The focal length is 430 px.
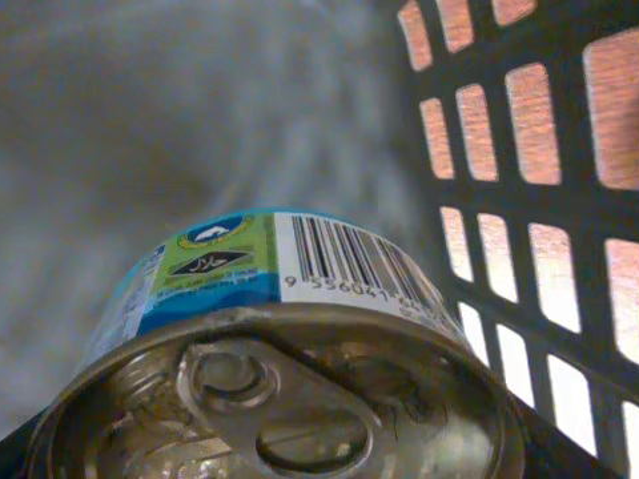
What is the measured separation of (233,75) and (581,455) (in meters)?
0.142

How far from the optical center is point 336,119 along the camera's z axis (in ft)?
0.519

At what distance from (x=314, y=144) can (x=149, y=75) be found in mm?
64

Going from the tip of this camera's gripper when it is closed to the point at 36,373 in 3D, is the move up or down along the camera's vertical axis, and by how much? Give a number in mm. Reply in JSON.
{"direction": "down", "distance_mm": 19}

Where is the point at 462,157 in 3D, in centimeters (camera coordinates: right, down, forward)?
(4.1, -2.4, 12.8)

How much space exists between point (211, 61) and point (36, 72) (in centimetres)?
6.1

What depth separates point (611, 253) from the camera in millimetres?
86

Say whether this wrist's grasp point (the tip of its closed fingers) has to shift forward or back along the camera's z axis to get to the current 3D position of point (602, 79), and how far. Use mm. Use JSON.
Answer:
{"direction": "back", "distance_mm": 18}

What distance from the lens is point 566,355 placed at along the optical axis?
107 millimetres

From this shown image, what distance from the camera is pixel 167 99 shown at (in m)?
0.151

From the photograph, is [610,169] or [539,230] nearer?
[610,169]

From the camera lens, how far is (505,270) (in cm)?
12.3

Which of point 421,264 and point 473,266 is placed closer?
point 473,266

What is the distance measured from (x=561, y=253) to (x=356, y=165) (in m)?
0.081

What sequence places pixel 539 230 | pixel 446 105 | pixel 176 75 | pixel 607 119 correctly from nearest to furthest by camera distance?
pixel 607 119 < pixel 539 230 < pixel 446 105 < pixel 176 75

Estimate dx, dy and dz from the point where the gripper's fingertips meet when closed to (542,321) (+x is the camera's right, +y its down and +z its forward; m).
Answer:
(0.063, -0.014, 0.018)

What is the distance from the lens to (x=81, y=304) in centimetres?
16.2

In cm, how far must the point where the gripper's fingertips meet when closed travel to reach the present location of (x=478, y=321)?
8.0

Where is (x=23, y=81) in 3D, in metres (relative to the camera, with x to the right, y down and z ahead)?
(-0.105, -0.056, 0.144)

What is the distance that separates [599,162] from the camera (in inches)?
3.21

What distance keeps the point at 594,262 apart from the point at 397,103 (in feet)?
0.293

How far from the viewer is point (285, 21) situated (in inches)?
5.90

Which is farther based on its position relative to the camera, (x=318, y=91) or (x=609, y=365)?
(x=318, y=91)

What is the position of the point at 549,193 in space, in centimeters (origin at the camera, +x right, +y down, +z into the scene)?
(5.0, -1.0, 9.7)

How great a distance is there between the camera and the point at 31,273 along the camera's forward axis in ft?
0.516

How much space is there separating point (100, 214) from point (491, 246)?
13.5 cm

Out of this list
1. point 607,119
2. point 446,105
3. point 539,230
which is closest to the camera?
point 607,119
